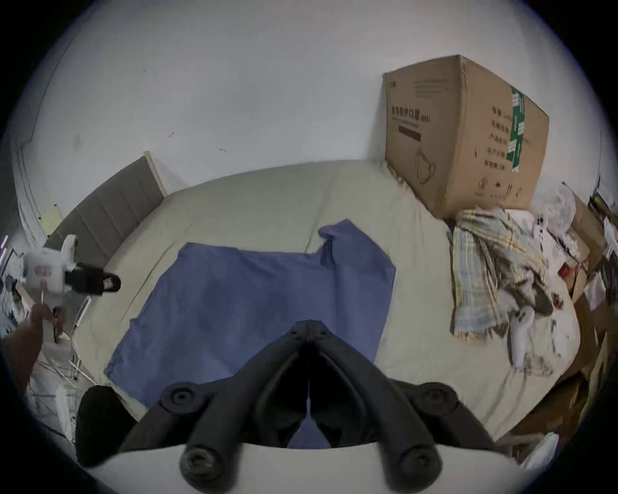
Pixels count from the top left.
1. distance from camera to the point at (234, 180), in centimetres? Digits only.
90.5
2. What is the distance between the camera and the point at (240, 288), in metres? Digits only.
0.377
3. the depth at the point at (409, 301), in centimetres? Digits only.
30.8
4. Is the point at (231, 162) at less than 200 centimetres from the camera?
yes
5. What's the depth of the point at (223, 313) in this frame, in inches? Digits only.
13.1
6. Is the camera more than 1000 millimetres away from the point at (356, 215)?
no
